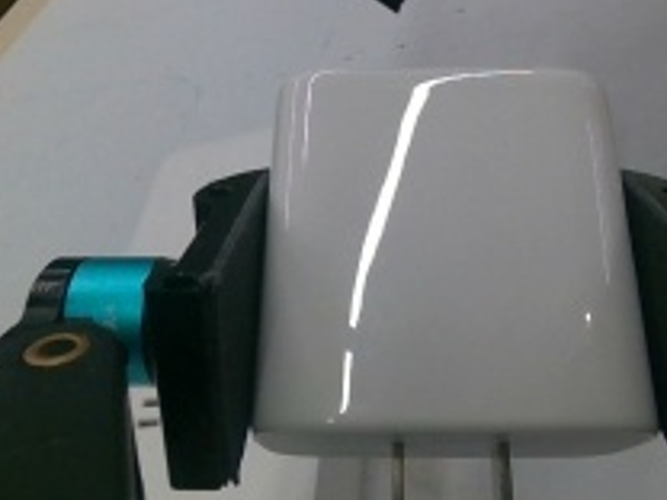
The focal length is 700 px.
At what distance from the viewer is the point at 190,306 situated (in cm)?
7.4

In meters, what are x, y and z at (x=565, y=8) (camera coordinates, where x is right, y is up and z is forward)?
(0.103, 0.107, 0.296)

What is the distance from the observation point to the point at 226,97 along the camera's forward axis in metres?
0.35

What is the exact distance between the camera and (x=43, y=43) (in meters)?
0.48

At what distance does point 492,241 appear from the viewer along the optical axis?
0.08 meters

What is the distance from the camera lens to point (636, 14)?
10.89 inches

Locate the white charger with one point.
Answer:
(444, 267)

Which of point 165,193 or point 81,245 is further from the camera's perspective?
point 81,245

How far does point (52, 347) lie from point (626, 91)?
239 mm

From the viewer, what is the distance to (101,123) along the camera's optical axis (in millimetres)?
383

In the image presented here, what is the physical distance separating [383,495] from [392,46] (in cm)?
21.0

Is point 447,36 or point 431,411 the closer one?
point 431,411

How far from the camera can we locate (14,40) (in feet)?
1.77

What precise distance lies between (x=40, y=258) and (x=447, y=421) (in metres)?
0.29

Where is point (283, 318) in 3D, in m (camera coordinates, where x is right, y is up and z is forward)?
(-0.006, -0.008, 0.087)

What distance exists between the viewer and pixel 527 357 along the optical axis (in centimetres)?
7.7

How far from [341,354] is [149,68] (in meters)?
0.35

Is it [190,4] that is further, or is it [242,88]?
[190,4]
